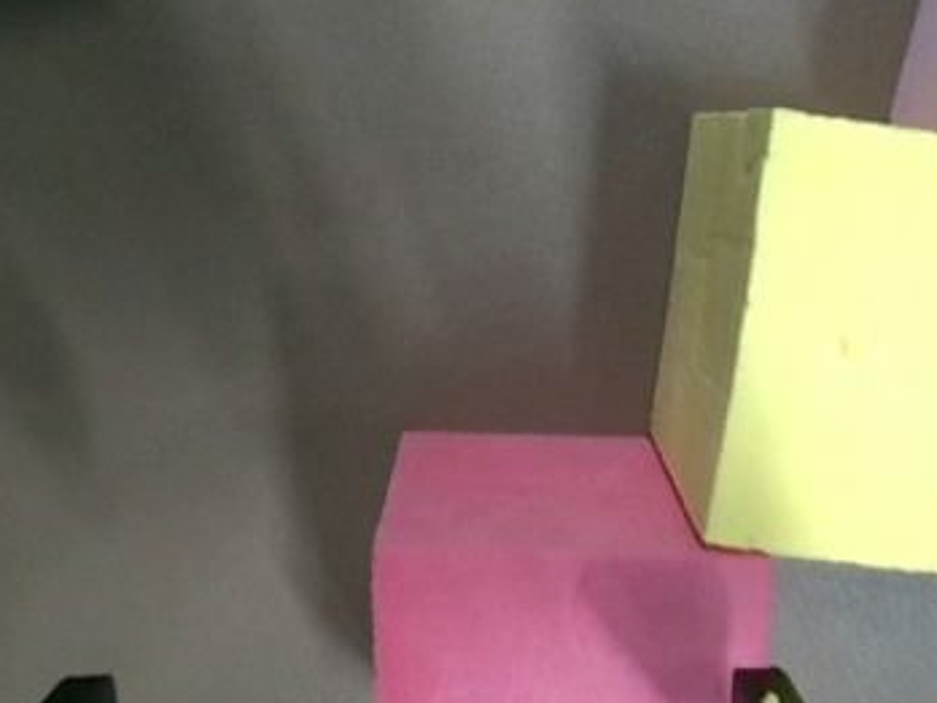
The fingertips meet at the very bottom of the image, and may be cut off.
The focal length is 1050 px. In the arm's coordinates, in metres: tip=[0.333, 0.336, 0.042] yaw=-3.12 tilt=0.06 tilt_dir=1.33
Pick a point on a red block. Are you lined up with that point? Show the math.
Red block: pixel (558, 680)
Spot straight below the gripper: (427, 685)
Error right in the picture: about 0.020 m
Error up in the picture: about 0.007 m
Picture right, in the arm's axes = (cos(yaw), sin(yaw)) = (cos(-3.12), sin(-3.12)) = (-1.000, -0.022)
Picture up, in the arm's axes = (-sin(yaw), cos(yaw)) = (0.022, -1.000)
Move = error right * picture right + error up * picture up = 0.020 * (-1.000, -0.022) + 0.007 * (0.022, -1.000) = (-0.020, -0.007) m
Goal = tip + move = (0.333, 0.336) + (-0.020, -0.007) = (0.313, 0.329) m
Length of the move = sqrt((-0.020)^2 + (-0.007)^2) = 0.021 m
Lined up (within 0.02 m)? 0.021 >= 0.02, so no
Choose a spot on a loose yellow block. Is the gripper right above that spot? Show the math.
Loose yellow block: pixel (922, 343)
Spot straight below the gripper: (427, 685)
Error right in the picture: about 0.071 m
Error up in the picture: about 0.056 m
Picture right, in the arm's axes = (cos(yaw), sin(yaw)) = (cos(-3.12), sin(-3.12)) = (-1.000, -0.022)
Picture up, in the arm's axes = (-sin(yaw), cos(yaw)) = (0.022, -1.000)
Move = error right * picture right + error up * picture up = 0.071 * (-1.000, -0.022) + 0.056 * (0.022, -1.000) = (-0.070, -0.058) m
Goal = tip + move = (0.333, 0.336) + (-0.070, -0.058) = (0.263, 0.278) m
Length of the move = sqrt((-0.070)^2 + (-0.058)^2) = 0.091 m
Lined up (within 0.02 m)? 0.091 >= 0.02, so no
